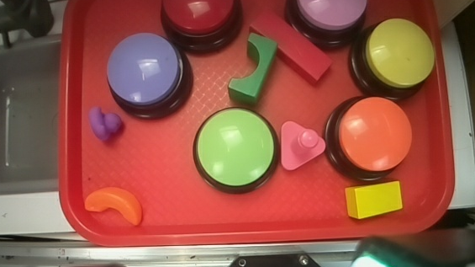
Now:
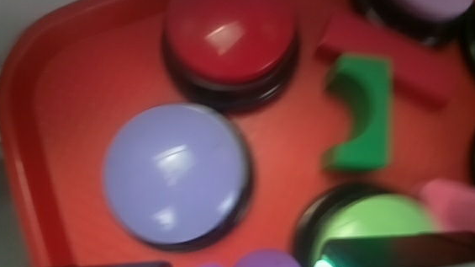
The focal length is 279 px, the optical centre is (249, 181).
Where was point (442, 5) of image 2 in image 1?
[331, 20]
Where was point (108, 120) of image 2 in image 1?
[122, 38]
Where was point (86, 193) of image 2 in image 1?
[98, 73]
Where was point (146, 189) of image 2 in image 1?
[126, 71]
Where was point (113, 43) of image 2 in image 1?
out of view
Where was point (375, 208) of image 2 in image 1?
[237, 115]
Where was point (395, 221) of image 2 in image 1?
[246, 125]
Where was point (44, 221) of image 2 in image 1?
[71, 80]
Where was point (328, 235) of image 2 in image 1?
[208, 122]
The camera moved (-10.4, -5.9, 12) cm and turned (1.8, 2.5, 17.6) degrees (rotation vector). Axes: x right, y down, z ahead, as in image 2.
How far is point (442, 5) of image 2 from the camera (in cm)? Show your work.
In image 1: (331, 20)
Lens distortion: too large to triangulate
Depth by eye ~ 16.0 cm
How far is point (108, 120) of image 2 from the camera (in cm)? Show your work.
In image 1: (122, 38)
Lens distortion: too large to triangulate
Depth by eye ~ 17.4 cm
